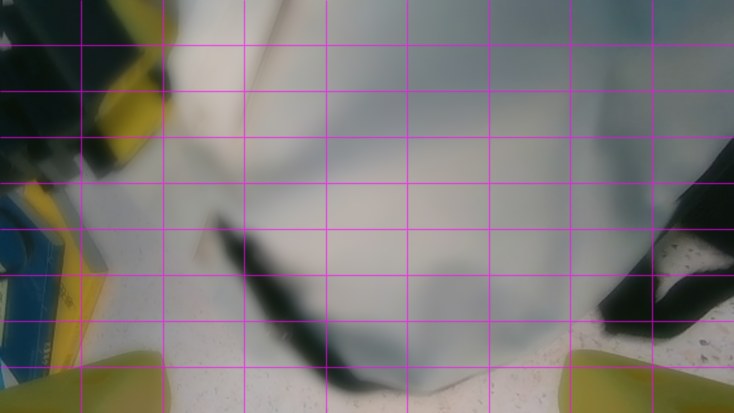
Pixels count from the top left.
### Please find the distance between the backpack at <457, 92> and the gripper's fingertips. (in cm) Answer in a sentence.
The backpack at <457, 92> is 11.3 cm away.

